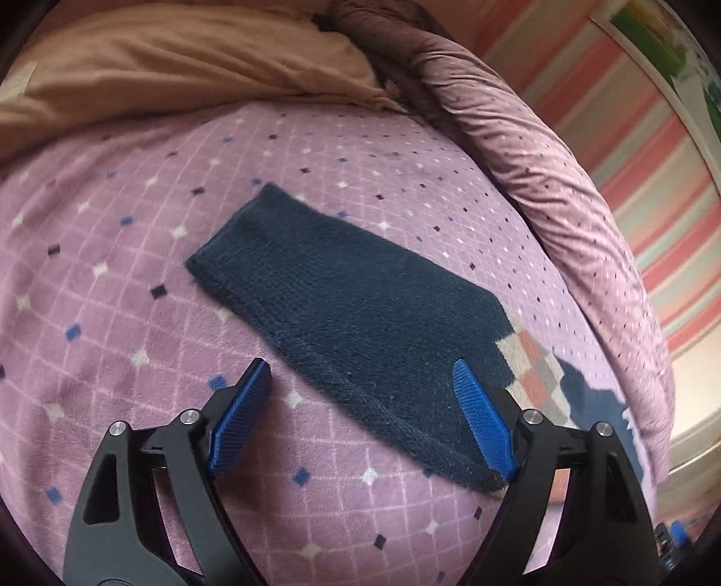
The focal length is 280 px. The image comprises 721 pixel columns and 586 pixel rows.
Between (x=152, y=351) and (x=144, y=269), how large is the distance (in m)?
0.041

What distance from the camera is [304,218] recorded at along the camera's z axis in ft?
0.566

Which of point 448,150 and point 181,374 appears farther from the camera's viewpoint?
point 448,150

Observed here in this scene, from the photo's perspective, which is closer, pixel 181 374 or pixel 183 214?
pixel 181 374

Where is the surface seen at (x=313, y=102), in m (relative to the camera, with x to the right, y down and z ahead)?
(-0.062, -0.250, 0.308)

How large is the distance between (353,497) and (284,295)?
102mm

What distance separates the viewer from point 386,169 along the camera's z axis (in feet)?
0.922

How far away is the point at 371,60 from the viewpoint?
494 millimetres

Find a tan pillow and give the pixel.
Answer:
(180,68)

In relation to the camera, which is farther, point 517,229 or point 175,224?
point 517,229

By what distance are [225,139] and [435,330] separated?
21.3cm

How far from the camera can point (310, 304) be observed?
139 millimetres

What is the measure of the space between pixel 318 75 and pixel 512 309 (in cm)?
37.3

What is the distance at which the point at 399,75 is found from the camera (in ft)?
1.630

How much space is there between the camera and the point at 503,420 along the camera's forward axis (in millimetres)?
69

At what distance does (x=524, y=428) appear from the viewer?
62 millimetres

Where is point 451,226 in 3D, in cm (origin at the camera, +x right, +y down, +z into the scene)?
(9.9, -6.8, 28.7)

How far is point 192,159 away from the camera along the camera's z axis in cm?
15.3
